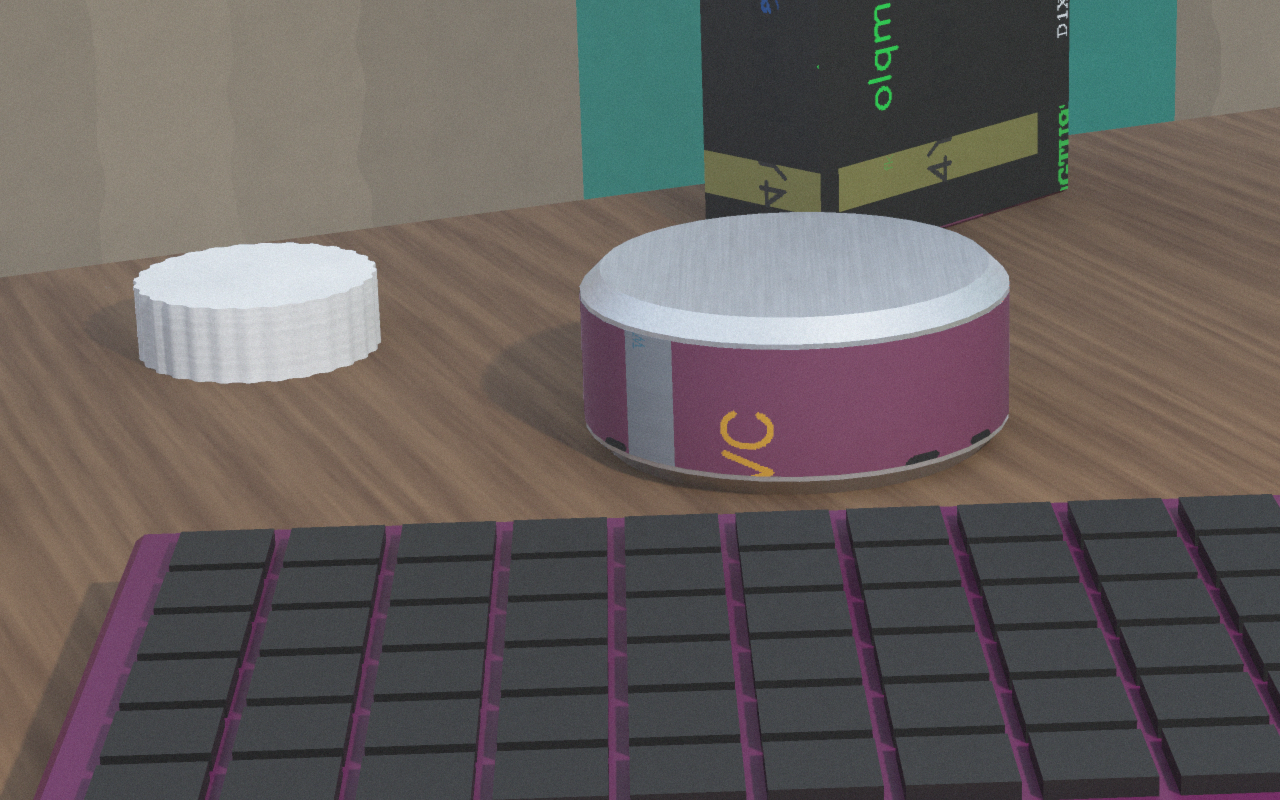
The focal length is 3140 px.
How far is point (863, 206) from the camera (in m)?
0.751
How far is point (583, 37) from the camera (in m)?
2.250
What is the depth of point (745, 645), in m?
0.490
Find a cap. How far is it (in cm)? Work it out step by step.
Position in the image: (257, 312)
Opposite edges: (136, 321), (378, 304)
Size in the image = sqrt((378 - 136)^2 + (321 - 304)^2) = 243 px
Real size: about 5.2 cm
Distance = focal length * real size / size in the image = 3140 * 5.2 / 243 = 67.2 cm
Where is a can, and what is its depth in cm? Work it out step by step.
Position in the image: (795, 351)
Opposite edges: (582, 353), (1008, 353)
Size in the image = 1008 - 582 = 426 px
Real size: about 8.3 cm
Distance = focal length * real size / size in the image = 3140 * 8.3 / 426 = 61.2 cm
